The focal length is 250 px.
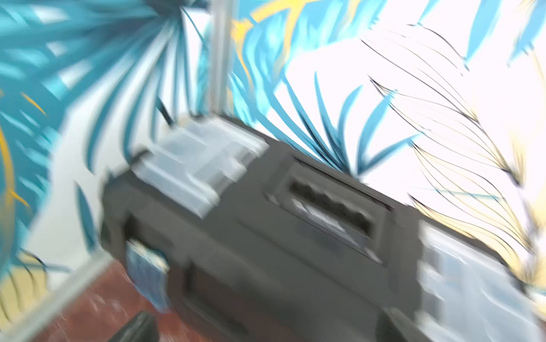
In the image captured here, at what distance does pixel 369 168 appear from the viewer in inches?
18.75

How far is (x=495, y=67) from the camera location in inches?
13.36

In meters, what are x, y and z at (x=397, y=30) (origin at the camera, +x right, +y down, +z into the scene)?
(0.173, -0.183, 0.362)

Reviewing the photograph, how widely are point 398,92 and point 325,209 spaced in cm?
24.8

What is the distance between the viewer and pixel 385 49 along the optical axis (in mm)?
378

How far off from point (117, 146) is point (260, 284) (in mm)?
289

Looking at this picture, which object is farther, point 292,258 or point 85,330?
point 85,330

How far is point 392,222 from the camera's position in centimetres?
26.3

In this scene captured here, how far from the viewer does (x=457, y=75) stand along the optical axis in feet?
1.18

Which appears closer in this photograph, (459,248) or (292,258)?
(292,258)

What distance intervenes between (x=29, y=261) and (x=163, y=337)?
0.19 metres

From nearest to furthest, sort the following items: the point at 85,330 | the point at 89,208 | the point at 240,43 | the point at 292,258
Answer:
the point at 292,258
the point at 85,330
the point at 89,208
the point at 240,43

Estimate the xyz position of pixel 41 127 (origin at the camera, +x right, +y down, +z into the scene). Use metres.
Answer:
(-0.241, -0.043, 0.257)

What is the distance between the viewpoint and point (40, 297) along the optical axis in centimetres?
32.5

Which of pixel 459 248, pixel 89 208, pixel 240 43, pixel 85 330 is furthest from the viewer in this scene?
pixel 240 43

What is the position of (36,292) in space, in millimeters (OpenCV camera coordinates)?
(-318, 153, 326)

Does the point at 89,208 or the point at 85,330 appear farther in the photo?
the point at 89,208

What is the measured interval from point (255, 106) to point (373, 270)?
0.38 metres

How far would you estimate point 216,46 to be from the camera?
17.90 inches

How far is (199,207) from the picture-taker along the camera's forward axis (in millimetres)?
222

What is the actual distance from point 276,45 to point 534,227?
503 millimetres

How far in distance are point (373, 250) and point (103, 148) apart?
0.35m

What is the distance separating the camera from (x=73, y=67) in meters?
0.26
